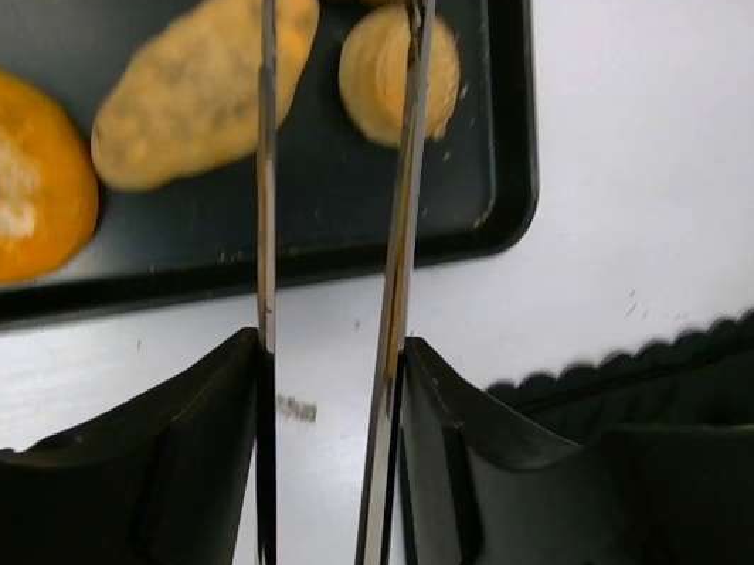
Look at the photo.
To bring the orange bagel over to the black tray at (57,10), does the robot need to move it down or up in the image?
up
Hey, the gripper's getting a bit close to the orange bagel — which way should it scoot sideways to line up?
left
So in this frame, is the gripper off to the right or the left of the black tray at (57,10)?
right
